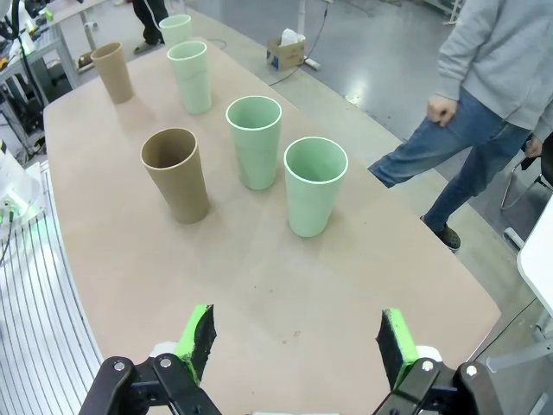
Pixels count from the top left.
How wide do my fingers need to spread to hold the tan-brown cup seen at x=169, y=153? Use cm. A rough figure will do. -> 7 centimetres
